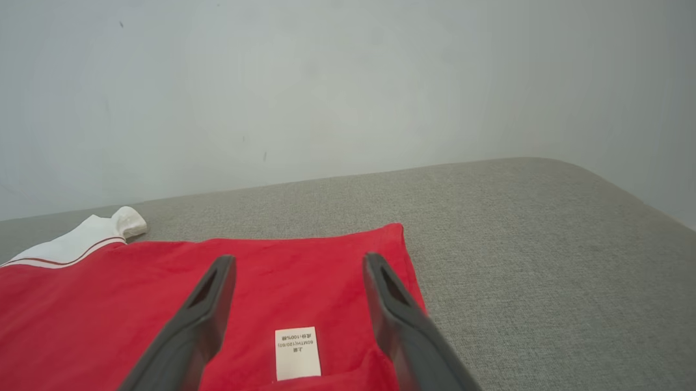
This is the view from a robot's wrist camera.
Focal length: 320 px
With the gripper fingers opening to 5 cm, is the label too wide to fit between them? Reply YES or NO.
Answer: NO
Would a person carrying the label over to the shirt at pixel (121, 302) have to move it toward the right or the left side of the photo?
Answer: left
